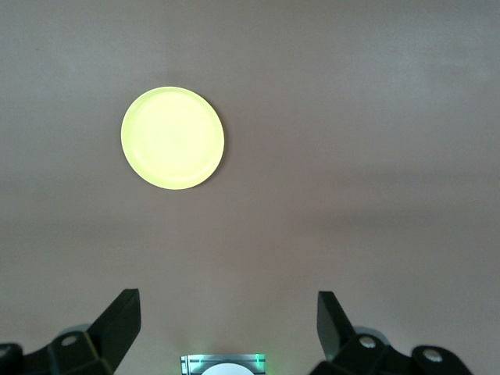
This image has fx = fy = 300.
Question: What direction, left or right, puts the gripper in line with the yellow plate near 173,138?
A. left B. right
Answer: A. left

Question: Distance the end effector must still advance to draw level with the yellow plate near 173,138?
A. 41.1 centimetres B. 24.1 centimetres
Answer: A. 41.1 centimetres

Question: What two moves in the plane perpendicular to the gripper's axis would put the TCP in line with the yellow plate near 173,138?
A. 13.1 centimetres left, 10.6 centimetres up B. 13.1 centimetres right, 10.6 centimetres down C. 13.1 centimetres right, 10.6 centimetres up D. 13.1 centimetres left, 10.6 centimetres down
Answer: A. 13.1 centimetres left, 10.6 centimetres up

